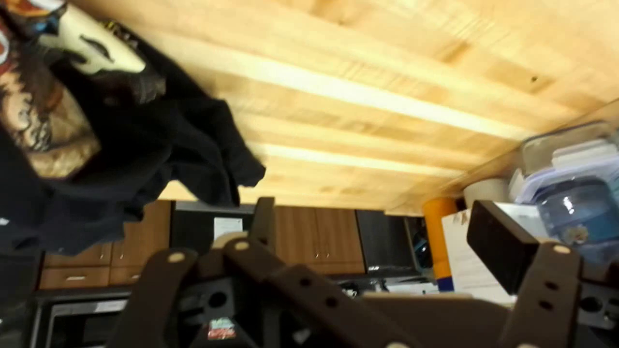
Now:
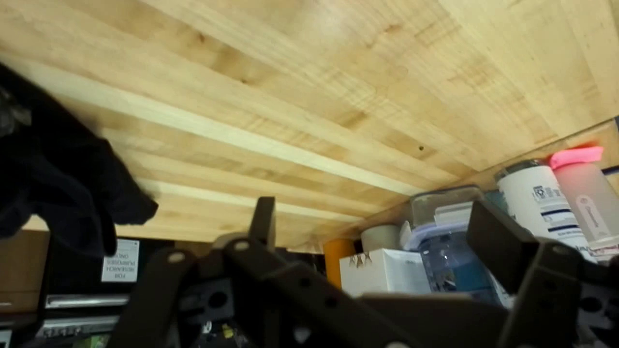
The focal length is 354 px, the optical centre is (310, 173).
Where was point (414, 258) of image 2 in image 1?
[528, 212]
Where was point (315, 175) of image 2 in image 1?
[413, 124]
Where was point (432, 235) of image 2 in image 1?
[551, 183]
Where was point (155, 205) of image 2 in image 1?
[264, 168]
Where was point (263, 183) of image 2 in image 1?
[361, 138]
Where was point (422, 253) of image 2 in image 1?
[539, 204]
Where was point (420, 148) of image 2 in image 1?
[533, 79]
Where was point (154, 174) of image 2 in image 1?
[262, 136]
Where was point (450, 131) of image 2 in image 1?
[571, 53]
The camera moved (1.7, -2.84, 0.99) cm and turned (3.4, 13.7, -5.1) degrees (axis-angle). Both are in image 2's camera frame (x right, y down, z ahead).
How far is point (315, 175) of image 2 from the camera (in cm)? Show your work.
Match in image 1: (413, 124)
Lens distortion: small
With the camera's turn undone = (413, 124) rotated by (-3.4, -13.7, 5.1) degrees = (328, 152)
Shift in y = 152 - 175 = -23 px
Pixels from centre = 152 - 173 = -21 px
Depth = (focal length * move down - pixels from centre * move ahead) / shift = (354 * (-2.84) - (-21) * 0.99) / (-23) = (-1005.36 - (-20.79)) / (-23) = -984.57 / (-23) = 42.8 cm
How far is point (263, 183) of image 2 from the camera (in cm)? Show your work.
Match in image 1: (361, 138)
Lens distortion: small
With the camera's turn undone = (361, 138) rotated by (-3.4, -13.7, 5.1) degrees = (278, 160)
Shift in y = 160 - 183 = -23 px
Pixels from centre = 160 - 173 = -13 px
Depth = (focal length * move down - pixels from centre * move ahead) / shift = (354 * (-2.84) - (-13) * 0.99) / (-23) = (-1005.36 - (-12.87)) / (-23) = -992.49 / (-23) = 43.2 cm
